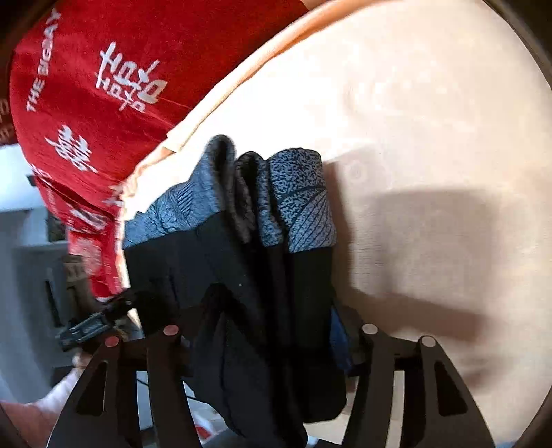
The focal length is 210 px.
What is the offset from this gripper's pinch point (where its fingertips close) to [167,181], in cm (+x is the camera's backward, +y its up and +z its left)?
(-20.9, 12.9, 18.6)

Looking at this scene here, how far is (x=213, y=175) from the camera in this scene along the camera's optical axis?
0.09m

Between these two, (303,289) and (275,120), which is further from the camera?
(275,120)

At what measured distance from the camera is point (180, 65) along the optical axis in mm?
189

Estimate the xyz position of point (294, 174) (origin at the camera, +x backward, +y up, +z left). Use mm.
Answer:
(-97, 27, -10)

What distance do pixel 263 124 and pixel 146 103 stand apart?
0.754 feet

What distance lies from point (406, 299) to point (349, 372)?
0.215 feet

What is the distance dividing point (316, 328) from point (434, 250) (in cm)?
7.7

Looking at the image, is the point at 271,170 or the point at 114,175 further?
the point at 114,175

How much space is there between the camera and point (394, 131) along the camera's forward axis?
10.7 centimetres

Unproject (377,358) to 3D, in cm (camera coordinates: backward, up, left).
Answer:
(-5.5, -4.1, -3.5)

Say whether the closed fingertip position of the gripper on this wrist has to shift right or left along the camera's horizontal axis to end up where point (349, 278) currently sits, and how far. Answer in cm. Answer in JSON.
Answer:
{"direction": "right", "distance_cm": 4.8}

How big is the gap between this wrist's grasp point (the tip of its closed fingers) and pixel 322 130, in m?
0.12

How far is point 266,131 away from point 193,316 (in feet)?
0.53

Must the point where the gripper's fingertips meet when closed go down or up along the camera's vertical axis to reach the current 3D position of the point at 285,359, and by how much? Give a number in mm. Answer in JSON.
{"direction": "down", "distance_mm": 27}

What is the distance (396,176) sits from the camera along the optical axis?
108 millimetres

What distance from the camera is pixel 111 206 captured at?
663 mm

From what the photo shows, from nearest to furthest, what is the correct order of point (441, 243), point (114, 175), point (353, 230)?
point (441, 243), point (353, 230), point (114, 175)

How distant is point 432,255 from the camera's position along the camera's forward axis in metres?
0.09

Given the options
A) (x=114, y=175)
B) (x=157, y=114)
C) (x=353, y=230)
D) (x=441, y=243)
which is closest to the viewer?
(x=441, y=243)

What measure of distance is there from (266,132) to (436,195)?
0.484ft

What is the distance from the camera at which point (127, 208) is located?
53.4cm

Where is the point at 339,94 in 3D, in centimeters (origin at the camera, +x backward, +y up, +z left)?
(-13.0, 10.5, -5.1)

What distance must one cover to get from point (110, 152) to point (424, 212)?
542 millimetres

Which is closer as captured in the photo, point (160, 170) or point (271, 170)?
point (271, 170)

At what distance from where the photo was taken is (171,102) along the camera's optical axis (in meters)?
0.26

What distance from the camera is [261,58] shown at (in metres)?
0.17
